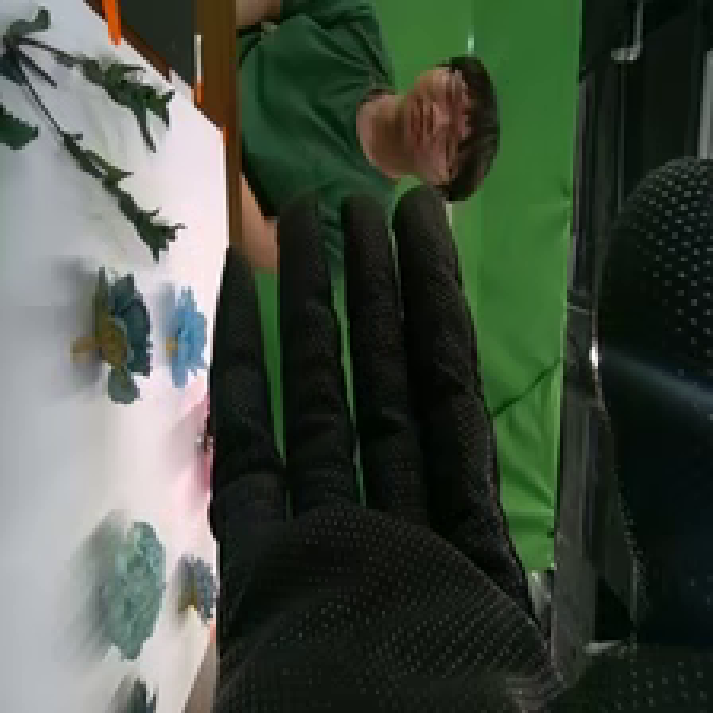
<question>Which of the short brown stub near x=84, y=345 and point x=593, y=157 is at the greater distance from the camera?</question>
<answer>Point x=593, y=157 is the more distant one.</answer>
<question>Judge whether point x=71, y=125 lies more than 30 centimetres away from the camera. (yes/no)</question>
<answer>No.</answer>
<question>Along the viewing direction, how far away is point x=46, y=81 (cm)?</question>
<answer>17.4 centimetres from the camera.</answer>
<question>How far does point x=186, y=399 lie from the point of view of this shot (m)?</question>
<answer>Approximately 0.317 metres.</answer>
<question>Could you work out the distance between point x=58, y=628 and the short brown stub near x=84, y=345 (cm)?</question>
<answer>That's roughly 8.2 centimetres.</answer>
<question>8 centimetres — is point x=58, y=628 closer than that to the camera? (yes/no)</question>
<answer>No.</answer>
